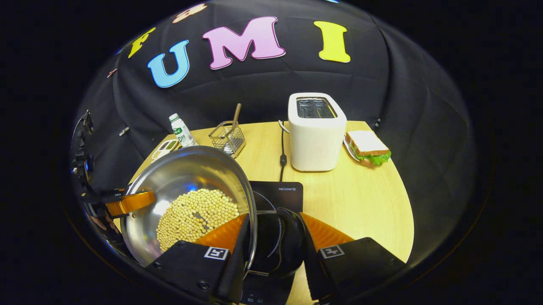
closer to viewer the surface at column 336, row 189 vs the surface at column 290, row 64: the surface at column 336, row 189
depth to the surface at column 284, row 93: 60.3 cm
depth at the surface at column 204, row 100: 64.0 cm
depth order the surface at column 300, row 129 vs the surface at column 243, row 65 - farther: the surface at column 243, row 65
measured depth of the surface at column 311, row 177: 33.0 cm
